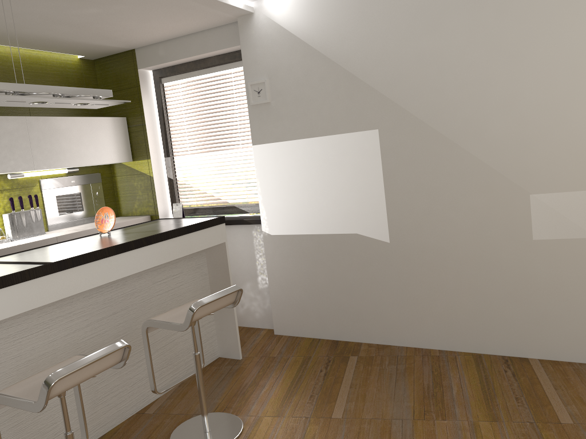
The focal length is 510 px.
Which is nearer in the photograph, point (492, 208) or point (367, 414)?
point (367, 414)

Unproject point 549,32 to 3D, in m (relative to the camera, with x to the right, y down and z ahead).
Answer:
(1.55, -1.13, 3.07)

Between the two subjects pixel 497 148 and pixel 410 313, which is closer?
pixel 497 148

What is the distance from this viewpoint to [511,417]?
2764 millimetres

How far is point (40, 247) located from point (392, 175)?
2412 millimetres

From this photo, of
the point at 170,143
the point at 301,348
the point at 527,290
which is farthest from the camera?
the point at 170,143

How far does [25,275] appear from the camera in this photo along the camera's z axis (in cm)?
243

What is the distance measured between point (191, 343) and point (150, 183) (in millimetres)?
1864

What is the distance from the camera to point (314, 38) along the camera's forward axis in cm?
379

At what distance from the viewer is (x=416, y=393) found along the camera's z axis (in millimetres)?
3136

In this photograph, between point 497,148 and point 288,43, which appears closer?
point 497,148

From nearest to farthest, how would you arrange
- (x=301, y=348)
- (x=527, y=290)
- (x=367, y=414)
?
1. (x=367, y=414)
2. (x=527, y=290)
3. (x=301, y=348)

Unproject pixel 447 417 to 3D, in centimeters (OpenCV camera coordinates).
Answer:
(86, 111, 283)

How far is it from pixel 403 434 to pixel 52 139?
3.52 meters

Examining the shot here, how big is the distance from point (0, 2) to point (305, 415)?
124 inches

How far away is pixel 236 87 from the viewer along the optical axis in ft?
14.9

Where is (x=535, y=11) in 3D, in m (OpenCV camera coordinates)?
(1.48, -1.27, 3.09)

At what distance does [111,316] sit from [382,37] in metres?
2.60

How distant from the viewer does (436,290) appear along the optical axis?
3673mm

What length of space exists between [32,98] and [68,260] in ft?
2.91

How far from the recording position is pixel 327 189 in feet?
13.0

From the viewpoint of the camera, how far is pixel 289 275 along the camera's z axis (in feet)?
13.9

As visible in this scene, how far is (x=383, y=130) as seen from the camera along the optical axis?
3663 mm
